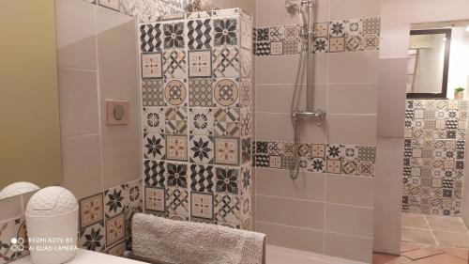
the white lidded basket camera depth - 1.48 metres
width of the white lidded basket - 0.16 metres
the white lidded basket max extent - 0.24 metres
